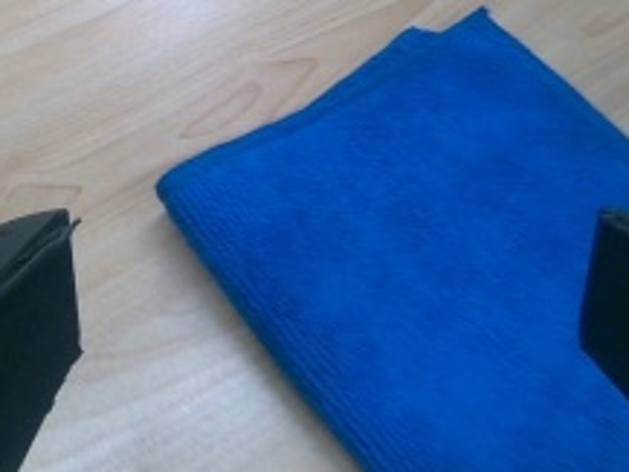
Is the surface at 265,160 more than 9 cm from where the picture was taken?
Yes.

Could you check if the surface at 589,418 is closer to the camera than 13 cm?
No.

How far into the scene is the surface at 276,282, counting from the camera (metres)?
Roughly 0.180 m from the viewpoint.

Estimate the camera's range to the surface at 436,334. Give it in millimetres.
188 mm from the camera.

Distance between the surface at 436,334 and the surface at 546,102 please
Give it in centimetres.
About 10.7 cm, straight-line.

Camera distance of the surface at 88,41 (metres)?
0.220 m from the camera.

